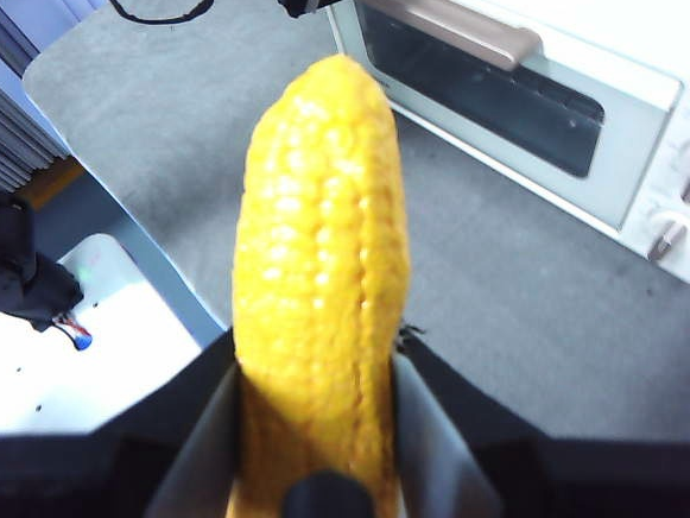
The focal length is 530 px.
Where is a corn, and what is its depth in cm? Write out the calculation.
Position in the image: (321, 292)
Edge pixels: (315, 470), (327, 58)
Size in the image = √((327 − 315)² + (470 − 58)²) = 412 px
Actual size ≈ 7.9 cm
Depth = focal length × actual size / size in the image = 530 × 7.9 / 412 = 10.2 cm
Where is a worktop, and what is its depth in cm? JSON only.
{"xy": [500, 305], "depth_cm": 43.6}
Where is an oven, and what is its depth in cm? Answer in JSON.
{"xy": [548, 103], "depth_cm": 35.6}
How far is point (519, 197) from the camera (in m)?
0.477
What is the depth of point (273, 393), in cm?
9.9
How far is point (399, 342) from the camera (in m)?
0.116
